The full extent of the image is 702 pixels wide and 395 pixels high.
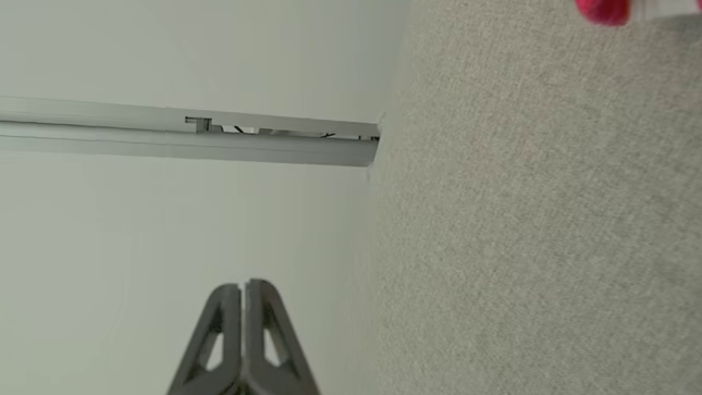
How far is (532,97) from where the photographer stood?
0.225 metres

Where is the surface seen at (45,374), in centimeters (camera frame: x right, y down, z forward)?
(-41.1, 24.0, 64.3)

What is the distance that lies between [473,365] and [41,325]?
599mm

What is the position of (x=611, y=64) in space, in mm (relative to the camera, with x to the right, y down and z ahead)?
(79, -41, 191)

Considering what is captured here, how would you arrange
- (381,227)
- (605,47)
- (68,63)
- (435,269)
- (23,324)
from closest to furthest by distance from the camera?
(605,47)
(435,269)
(381,227)
(68,63)
(23,324)

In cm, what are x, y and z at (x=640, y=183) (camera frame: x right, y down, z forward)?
(8.2, -0.3, 17.5)

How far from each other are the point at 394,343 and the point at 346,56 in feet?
1.275

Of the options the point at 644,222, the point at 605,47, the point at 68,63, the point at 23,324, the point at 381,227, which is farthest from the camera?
the point at 23,324

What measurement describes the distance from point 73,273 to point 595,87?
24.08 inches

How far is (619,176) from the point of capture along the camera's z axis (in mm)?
182

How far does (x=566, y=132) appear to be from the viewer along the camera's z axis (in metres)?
0.205

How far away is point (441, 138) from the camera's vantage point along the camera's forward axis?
0.300 metres

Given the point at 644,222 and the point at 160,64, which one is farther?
the point at 160,64

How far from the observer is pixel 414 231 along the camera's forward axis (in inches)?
12.50

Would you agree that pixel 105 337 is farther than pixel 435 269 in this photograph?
Yes

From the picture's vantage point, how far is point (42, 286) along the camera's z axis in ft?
1.997

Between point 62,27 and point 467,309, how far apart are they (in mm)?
493

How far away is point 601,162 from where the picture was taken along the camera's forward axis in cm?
18.9

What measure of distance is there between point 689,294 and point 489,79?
13.1 cm

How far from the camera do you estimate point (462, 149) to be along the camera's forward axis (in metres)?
0.273

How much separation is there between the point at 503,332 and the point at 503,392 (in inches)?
0.91

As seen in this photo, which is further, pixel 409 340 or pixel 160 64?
pixel 160 64

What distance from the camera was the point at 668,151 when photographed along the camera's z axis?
16.8 centimetres
